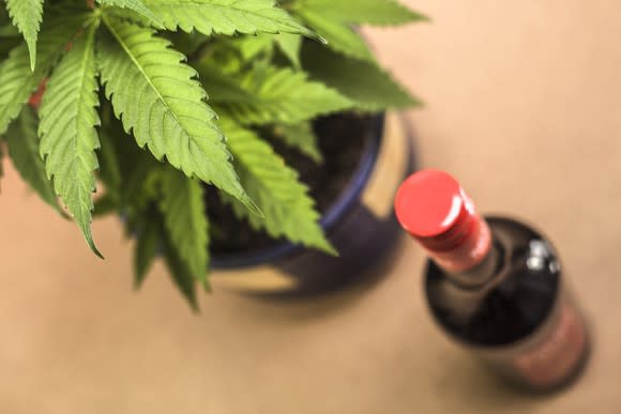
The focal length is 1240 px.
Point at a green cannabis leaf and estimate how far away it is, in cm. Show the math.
Pixel: (73, 131)
Opposite edges: (73, 45), (99, 255)
Size in pixels = √((99 - 73)² + (255 - 45)²) = 212 px
True size ≈ 9.0 cm
Distance from the camera = focal length · true size / size in pixels = 1240 · 9.0 / 212 = 52.6 cm
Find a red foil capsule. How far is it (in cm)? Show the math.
Pixel: (442, 219)
Opposite edges: (408, 178), (479, 262)
Size in pixels = √((479 - 408)² + (262 - 178)²) = 110 px
True size ≈ 4.9 cm
Distance from the camera = focal length · true size / size in pixels = 1240 · 4.9 / 110 = 55.2 cm
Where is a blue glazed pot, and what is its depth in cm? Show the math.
Pixel: (339, 223)
Opposite edges: (256, 293), (412, 156)
Size in pixels = √((412 - 256)² + (293 - 156)²) = 208 px
True size ≈ 12.6 cm
Distance from the camera = focal length · true size / size in pixels = 1240 · 12.6 / 208 = 75.1 cm
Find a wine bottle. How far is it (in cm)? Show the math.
Pixel: (494, 286)
Opposite edges: (408, 179), (571, 378)
Size in pixels = √((571 - 408)² + (378 - 179)²) = 257 px
True size ≈ 14.0 cm
Distance from the camera = focal length · true size / size in pixels = 1240 · 14.0 / 257 = 67.5 cm
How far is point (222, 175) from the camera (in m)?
0.50
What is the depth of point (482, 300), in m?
0.67
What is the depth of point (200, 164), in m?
0.50
